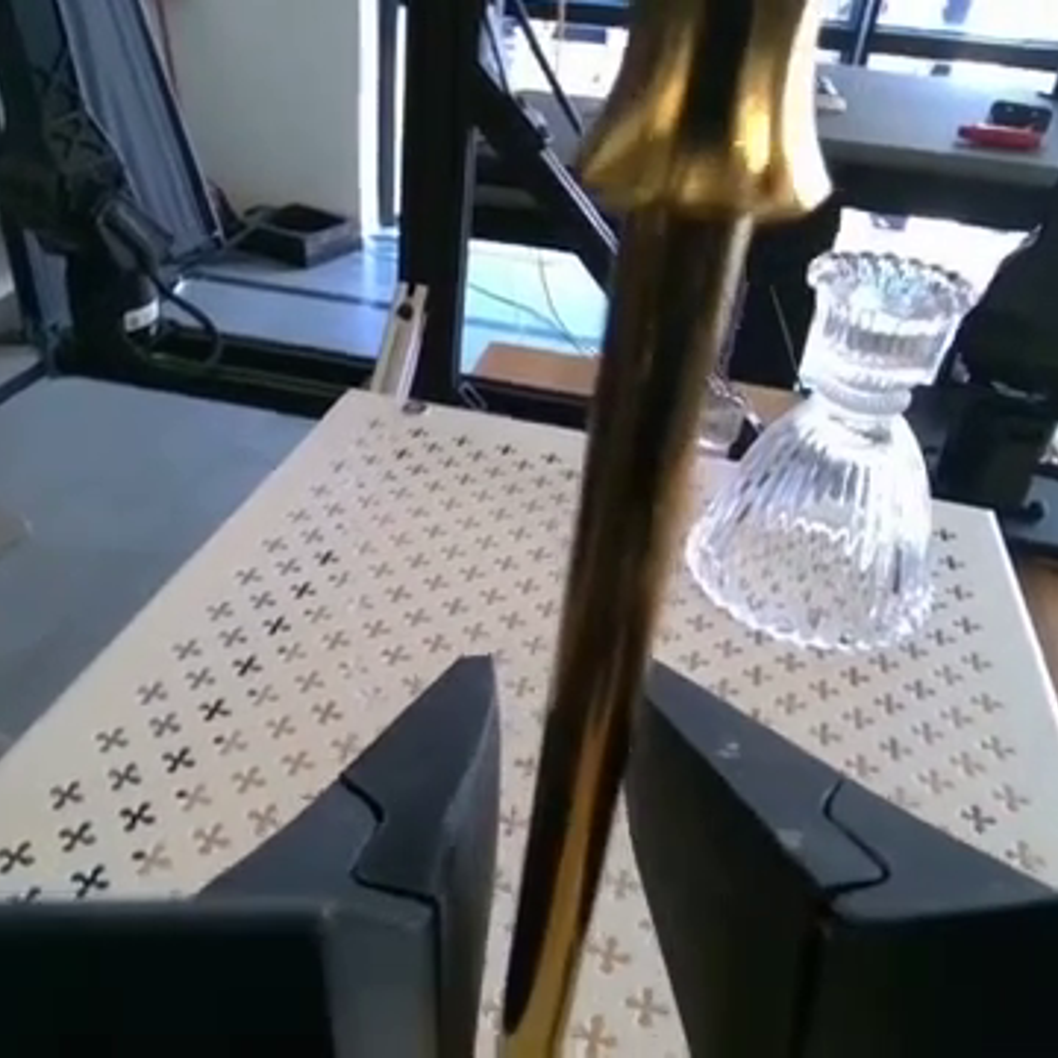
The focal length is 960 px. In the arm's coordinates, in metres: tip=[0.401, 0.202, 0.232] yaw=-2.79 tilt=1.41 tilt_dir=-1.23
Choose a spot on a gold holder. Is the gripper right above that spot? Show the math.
Gold holder: at (703, 160)
Where the gripper would land: below the picture
Error right in the picture ≈ 0.001 m
Error up in the picture ≈ -0.025 m (as if seen from straight overhead; perspective puts the point's pixel above the landing spot)
Picture right, in the arm's axes = (cos(yaw), sin(yaw)) = (cos(-2.79), sin(-2.79)) = (-0.939, -0.344)
Picture up, in the arm's axes = (-sin(yaw), cos(yaw)) = (0.344, -0.939)
Move = error right × picture right + error up × picture up = 0.001 × (-0.939, -0.344) + (-0.025) × (0.344, -0.939) = (-0.010, 0.023) m
Goal = tip + move = (0.401, 0.202) + (-0.010, 0.023) = (0.391, 0.225) m
Distance to move = √((-0.010)² + 0.023²) = 0.025 m
Lined up (within 0.02 m)? 0.025 ≥ 0.02, so no
